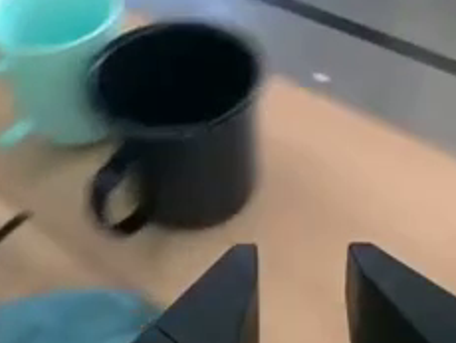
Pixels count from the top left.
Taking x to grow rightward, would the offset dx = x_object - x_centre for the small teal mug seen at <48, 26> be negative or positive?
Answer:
Negative
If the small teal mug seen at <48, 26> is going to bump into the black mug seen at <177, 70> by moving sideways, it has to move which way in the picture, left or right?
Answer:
Right
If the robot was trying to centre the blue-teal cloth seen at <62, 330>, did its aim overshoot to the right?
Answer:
Yes
